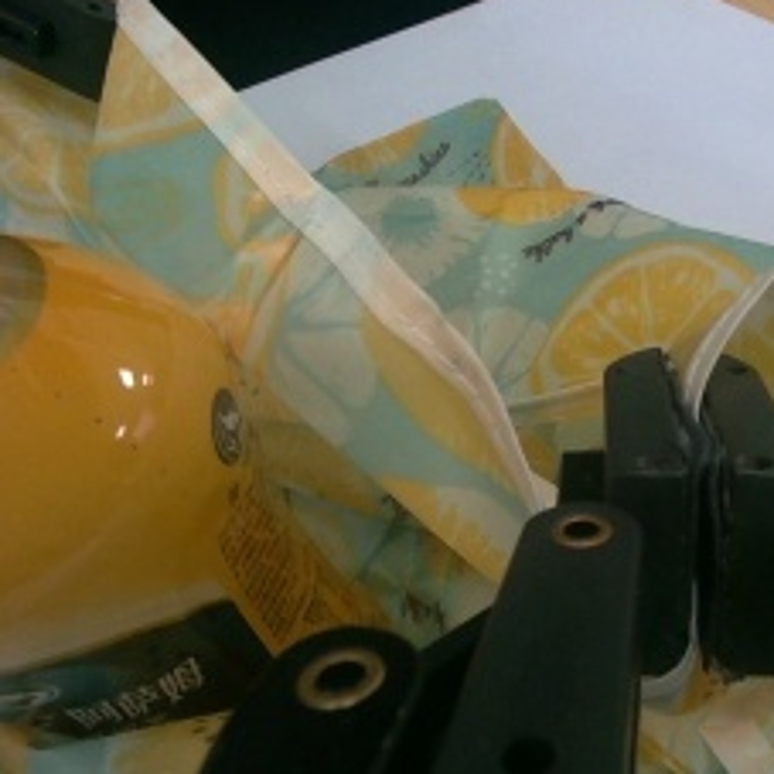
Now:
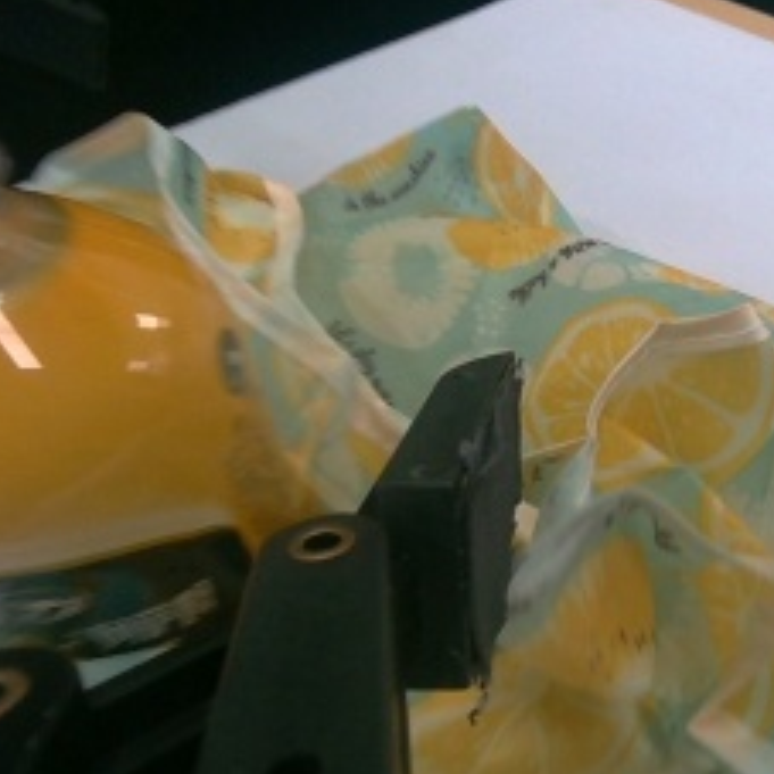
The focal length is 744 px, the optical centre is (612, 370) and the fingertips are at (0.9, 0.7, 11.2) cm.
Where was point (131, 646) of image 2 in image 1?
[114, 722]
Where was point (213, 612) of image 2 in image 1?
[198, 688]
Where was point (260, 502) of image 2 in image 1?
[256, 569]
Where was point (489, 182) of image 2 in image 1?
[505, 179]
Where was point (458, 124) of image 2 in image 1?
[475, 117]
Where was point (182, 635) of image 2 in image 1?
[171, 709]
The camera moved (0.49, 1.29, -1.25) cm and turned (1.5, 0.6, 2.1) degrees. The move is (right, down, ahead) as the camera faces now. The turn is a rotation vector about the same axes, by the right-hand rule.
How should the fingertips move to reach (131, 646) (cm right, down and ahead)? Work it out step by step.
Match in image 1: (114, 722)
Lens distortion: small
With the camera's turn undone = (114, 722) rotated by (-1.5, -0.6, -2.1) degrees = (110, 767)
Disparity in y = 767 − 646 = 121 px
Pixels from centre = 767 − 370 = 397 px
Depth = (focal length × move down − pixels from centre × move ahead) / disparity = (744 × 1.29 − 397 × (-1.25)) / 121 = (959.76 − (-496.25)) / 121 = 1456.01 / 121 = 12.0 cm
Right of the camera = (x − centre x) × depth / focal length = (131 − 612) × 12.0 / 744 = -7.8 cm
Down from the camera = (y − centre y) × depth / focal length = (646 − 370) × 12.0 / 744 = 4.5 cm
From the fingertips = (right, down, depth) − fingertips = (-7.8, 4.5, 12.0) − (0.9, 0.7, 11.2) = (-8.7, 3.8, 0.8) cm
Is that point where the fingertips would close? no
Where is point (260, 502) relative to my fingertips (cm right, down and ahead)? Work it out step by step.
Match in image 1: (256, 569)
Lens distortion: small
With the camera's turn undone = (256, 569) rotated by (-1.5, -0.6, -2.1) degrees = (252, 604)
Disparity in y = 604 − 502 = 102 px
Pixels from centre = 604 − 370 = 234 px
Depth = (focal length × move down − pixels from centre × move ahead) / disparity = (744 × 1.29 − 234 × (-1.25)) / 102 = (959.76 − (-292.5)) / 102 = 1252.26 / 102 = 12.3 cm
Right of the camera = (x − centre x) × depth / focal length = (260 − 612) × 12.3 / 744 = -5.8 cm
Down from the camera = (y − centre y) × depth / focal length = (502 − 370) × 12.3 / 744 = 2.2 cm
From the fingertips = (right, down, depth) − fingertips = (-5.8, 2.2, 12.3) − (0.9, 0.7, 11.2) = (-6.7, 1.5, 1.1) cm
Is that point where the fingertips would close? no
